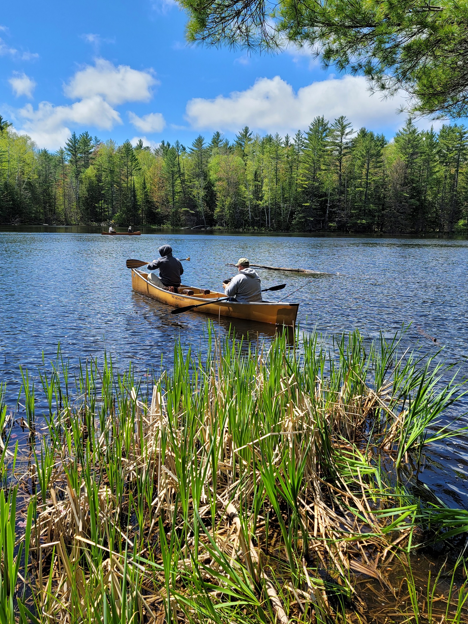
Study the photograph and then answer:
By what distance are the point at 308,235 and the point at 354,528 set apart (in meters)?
64.5

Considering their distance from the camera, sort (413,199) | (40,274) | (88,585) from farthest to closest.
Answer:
(413,199)
(40,274)
(88,585)

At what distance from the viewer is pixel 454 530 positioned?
113 inches

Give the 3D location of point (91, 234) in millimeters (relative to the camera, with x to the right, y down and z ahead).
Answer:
(-18924, -10315, 58478)

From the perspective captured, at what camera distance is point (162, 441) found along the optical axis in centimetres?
321

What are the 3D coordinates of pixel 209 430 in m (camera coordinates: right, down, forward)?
(-0.21, 0.99, 3.62)

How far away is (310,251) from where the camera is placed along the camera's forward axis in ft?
127

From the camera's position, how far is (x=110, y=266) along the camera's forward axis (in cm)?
2604

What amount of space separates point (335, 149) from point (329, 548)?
80.1m

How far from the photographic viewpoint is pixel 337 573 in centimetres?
286

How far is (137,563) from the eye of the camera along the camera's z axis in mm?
2117

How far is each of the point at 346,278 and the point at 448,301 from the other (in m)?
6.72

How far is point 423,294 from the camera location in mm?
16976

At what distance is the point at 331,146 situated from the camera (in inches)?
2976

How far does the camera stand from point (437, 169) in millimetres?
76152

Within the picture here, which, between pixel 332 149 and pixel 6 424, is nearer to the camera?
pixel 6 424

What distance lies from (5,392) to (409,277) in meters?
20.1

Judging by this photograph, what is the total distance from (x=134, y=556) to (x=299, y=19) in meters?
7.08

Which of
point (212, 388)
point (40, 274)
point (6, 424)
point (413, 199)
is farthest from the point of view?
point (413, 199)

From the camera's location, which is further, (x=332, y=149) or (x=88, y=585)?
(x=332, y=149)

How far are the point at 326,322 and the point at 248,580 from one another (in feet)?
32.3

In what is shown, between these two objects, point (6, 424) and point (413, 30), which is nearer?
point (6, 424)

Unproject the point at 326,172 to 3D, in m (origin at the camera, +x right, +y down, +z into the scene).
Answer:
(15.85, -23.80, 75.24)
